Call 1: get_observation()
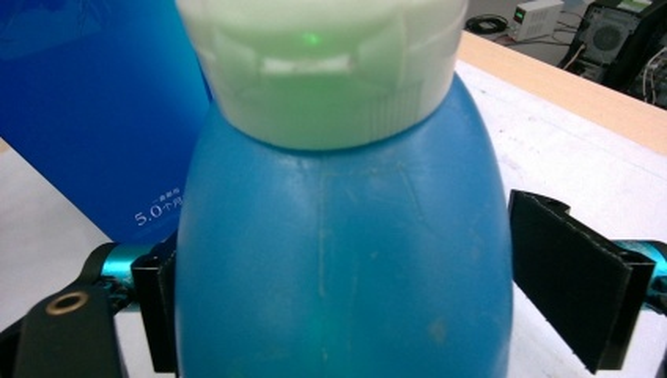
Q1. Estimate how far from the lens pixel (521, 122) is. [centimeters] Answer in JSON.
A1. {"value_cm": 29.7}

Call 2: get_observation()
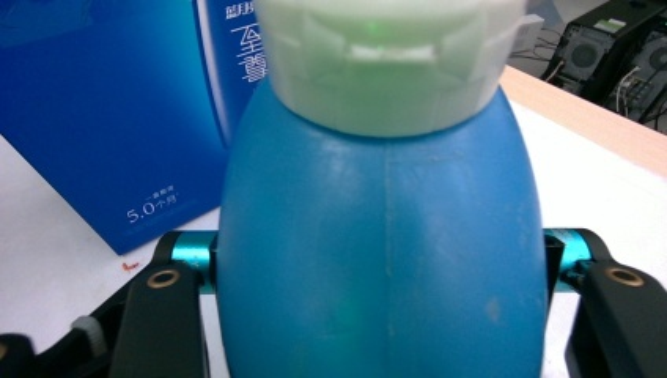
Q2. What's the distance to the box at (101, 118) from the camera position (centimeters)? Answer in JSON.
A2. {"value_cm": 17.0}

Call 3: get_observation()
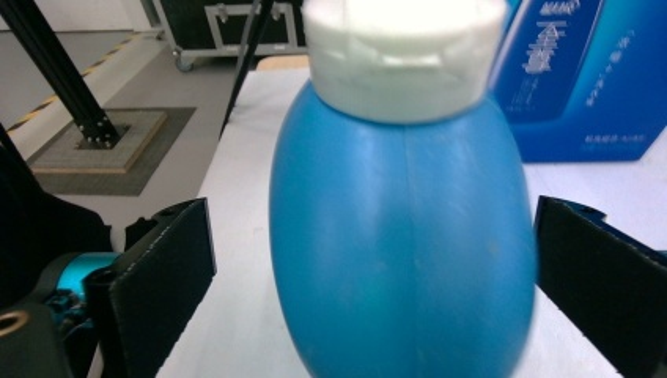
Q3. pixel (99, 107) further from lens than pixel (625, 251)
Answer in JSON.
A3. {"value": true}

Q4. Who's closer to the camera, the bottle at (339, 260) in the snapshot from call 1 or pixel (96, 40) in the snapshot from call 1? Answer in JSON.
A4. {"value": "bottle at (339, 260) in the snapshot from call 1"}

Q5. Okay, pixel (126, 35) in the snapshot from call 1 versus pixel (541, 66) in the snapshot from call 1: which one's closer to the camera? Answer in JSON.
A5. {"value": "pixel (126, 35) in the snapshot from call 1"}

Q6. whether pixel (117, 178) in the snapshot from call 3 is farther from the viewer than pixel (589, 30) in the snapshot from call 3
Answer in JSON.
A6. {"value": true}

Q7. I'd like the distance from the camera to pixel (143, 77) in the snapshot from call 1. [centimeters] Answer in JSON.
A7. {"value_cm": 17.1}

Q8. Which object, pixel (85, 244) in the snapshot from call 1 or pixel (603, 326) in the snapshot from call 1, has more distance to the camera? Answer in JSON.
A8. {"value": "pixel (85, 244) in the snapshot from call 1"}

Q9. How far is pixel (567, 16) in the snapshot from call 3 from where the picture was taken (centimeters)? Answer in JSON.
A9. {"value_cm": 21.4}

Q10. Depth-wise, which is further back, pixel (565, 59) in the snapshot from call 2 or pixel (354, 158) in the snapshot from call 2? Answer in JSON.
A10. {"value": "pixel (565, 59) in the snapshot from call 2"}

